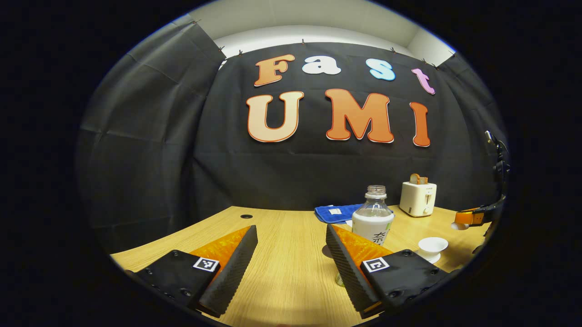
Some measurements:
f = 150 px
Checking: how far is the spot at pixel (377, 200) from my camera right now?

167 millimeters

How far into the scene is the spot at pixel (244, 146), counting from the camera?

743 millimeters

Is it the spot at pixel (215, 96) or the spot at pixel (180, 186) that's closer to the camera?

the spot at pixel (180, 186)

